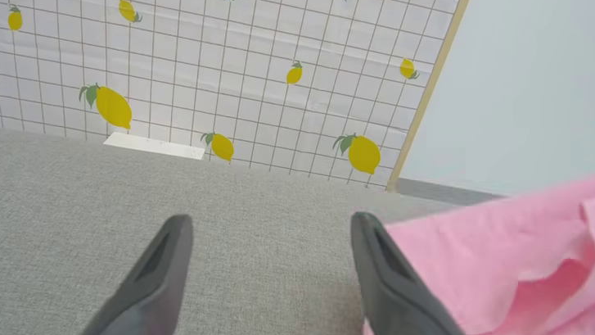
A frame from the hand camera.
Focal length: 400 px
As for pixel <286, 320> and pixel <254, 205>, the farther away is pixel <254, 205>.
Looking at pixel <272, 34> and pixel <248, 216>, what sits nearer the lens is pixel <248, 216>.
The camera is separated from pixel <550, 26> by 100 centimetres.
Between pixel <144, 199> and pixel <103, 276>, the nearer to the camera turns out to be pixel <103, 276>.
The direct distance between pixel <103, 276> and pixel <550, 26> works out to 112 centimetres.
